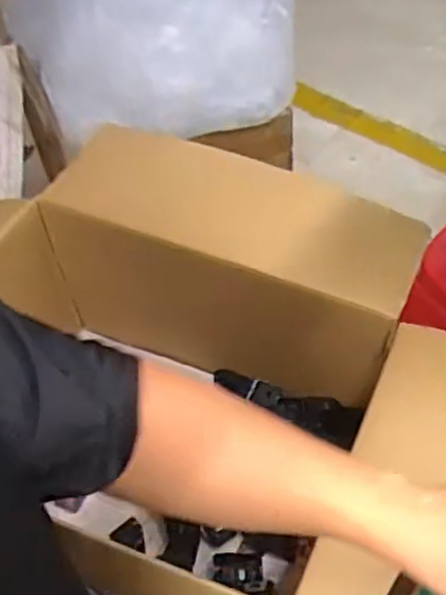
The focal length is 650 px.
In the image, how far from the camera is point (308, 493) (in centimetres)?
43.3

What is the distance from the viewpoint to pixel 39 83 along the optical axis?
0.99 metres

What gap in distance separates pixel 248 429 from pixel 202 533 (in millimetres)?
501

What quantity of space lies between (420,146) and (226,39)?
3.253ft

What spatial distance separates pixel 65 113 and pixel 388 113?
104.8 centimetres

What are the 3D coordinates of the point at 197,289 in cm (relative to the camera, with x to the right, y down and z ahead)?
(-2.9, -0.8, 84.4)

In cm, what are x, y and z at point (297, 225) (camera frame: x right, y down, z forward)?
(10.3, -9.5, 87.6)

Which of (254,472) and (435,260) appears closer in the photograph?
(254,472)

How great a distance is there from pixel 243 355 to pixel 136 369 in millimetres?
408

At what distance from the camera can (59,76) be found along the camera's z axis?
95.6 centimetres

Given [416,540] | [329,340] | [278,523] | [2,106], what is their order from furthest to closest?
[2,106], [329,340], [278,523], [416,540]

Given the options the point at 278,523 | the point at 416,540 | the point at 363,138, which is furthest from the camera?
the point at 363,138

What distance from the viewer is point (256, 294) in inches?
32.37

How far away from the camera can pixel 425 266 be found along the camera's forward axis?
96.9 cm

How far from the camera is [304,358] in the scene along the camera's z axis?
0.83 metres

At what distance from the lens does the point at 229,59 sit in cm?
88.2

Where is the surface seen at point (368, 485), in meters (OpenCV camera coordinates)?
(0.098, 0.127, 0.425)

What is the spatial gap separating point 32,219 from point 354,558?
1.852 feet

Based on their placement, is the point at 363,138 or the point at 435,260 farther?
the point at 363,138

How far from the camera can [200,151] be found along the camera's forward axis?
88.6 cm

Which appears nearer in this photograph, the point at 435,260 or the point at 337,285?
the point at 337,285

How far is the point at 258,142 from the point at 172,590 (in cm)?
64.0

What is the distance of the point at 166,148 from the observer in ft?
2.91
